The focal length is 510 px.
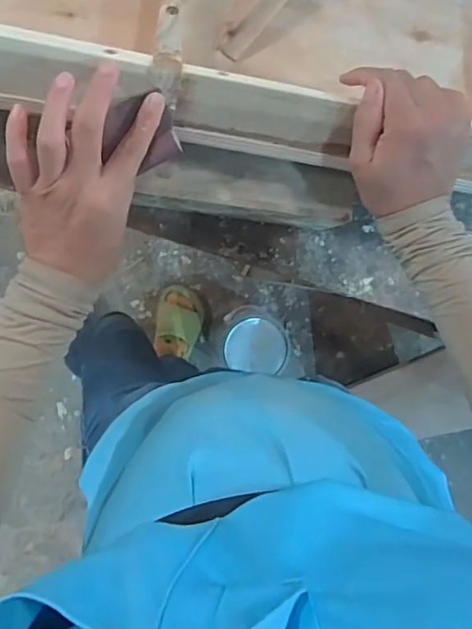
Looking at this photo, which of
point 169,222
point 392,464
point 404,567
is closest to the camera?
point 404,567

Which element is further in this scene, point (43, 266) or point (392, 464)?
point (392, 464)

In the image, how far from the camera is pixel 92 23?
0.40 meters

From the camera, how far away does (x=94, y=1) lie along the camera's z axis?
0.40 meters

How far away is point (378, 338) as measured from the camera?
140.2cm

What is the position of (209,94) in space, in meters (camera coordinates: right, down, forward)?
(-0.019, -0.155, 0.345)

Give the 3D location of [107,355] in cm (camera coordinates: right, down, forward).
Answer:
(-18.8, 5.8, 74.9)

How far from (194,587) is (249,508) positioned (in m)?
0.09

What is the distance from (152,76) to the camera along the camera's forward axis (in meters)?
0.33

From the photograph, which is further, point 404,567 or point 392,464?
point 392,464

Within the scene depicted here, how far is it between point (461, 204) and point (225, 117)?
11.42 inches

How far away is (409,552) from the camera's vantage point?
28.6 cm

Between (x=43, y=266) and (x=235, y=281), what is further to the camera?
(x=235, y=281)

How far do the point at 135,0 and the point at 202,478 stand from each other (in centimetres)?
38.7

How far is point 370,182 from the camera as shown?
0.37 meters

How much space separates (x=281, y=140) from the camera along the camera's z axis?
0.38 metres

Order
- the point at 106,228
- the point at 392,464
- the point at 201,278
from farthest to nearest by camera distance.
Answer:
the point at 201,278 → the point at 392,464 → the point at 106,228

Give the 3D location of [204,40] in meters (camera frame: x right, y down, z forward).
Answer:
(-0.027, -0.239, 0.420)

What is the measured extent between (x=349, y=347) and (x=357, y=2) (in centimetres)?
103.4

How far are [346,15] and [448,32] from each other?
0.11m

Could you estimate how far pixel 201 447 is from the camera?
0.37m

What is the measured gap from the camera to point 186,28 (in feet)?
1.37

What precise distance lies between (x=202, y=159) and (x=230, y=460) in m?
0.22
